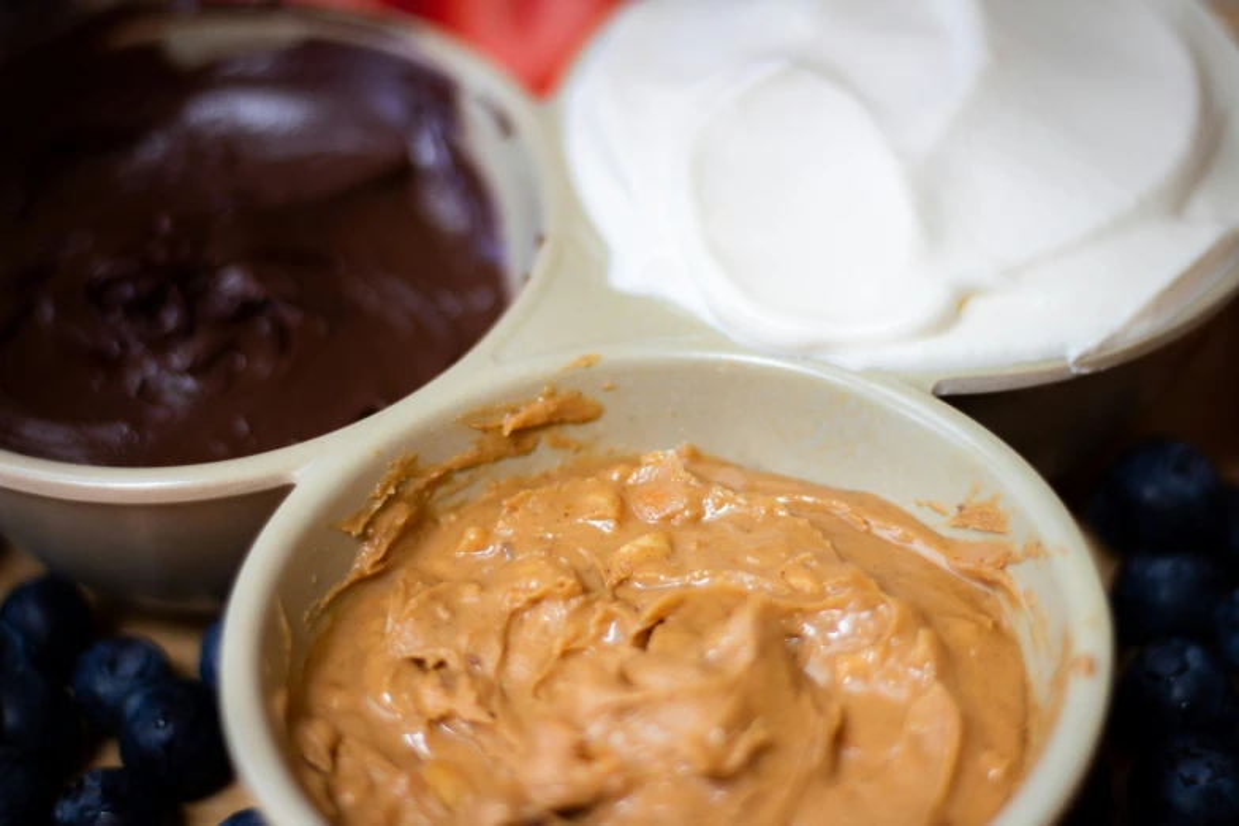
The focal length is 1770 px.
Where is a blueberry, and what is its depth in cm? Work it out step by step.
Pixel: (1159, 500)
Edge pixels: (1089, 513), (1222, 488)
Apparent size = sqrt((1222 - 1089)^2 + (513 - 488)^2) = 135 px
True size: about 1.6 cm
Depth = focal length * true size / apparent size = 1770 * 1.6 / 135 = 21.0 cm
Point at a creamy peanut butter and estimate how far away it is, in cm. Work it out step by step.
Pixel: (663, 657)
Edge pixels: (309, 657), (1018, 657)
Apparent size = 1018 - 309 = 709 px
True size: about 7.2 cm
Depth = focal length * true size / apparent size = 1770 * 7.2 / 709 = 18.0 cm
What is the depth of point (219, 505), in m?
0.194
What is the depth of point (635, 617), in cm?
18.2
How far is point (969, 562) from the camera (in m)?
0.189
